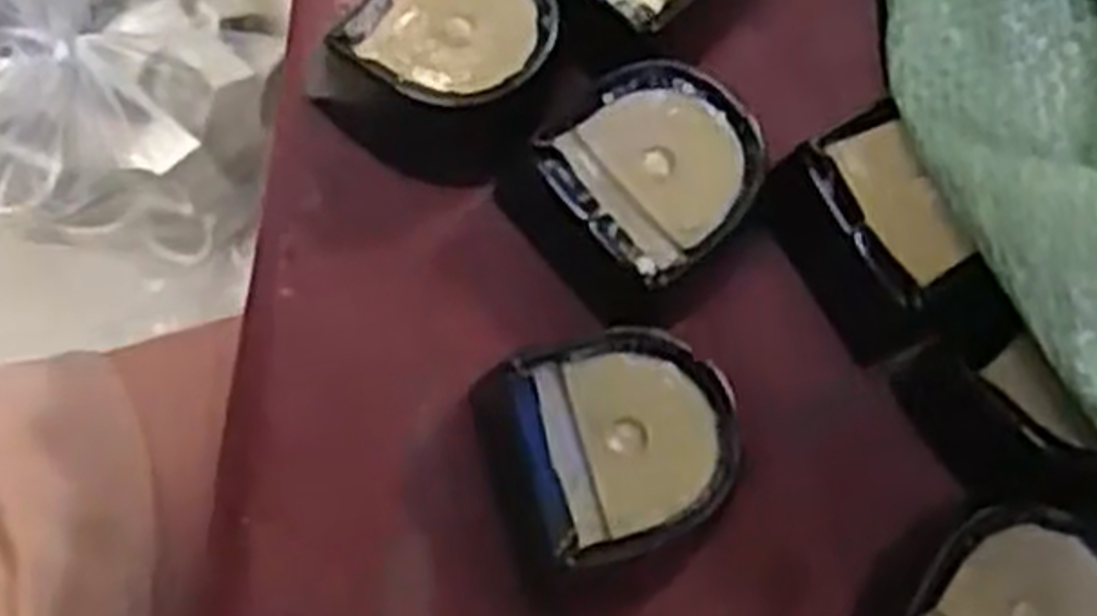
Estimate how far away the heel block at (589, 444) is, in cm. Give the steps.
Opposite edges: (492, 488), (735, 403)
Actual span ≈ 6.8 cm
Apparent span = √((735 - 492)² + (488 - 403)²) = 257 px
Focal length ≈ 1440 px
Depth = focal length × actual span / apparent span = 1440 × 6.8 / 257 = 38.1 cm
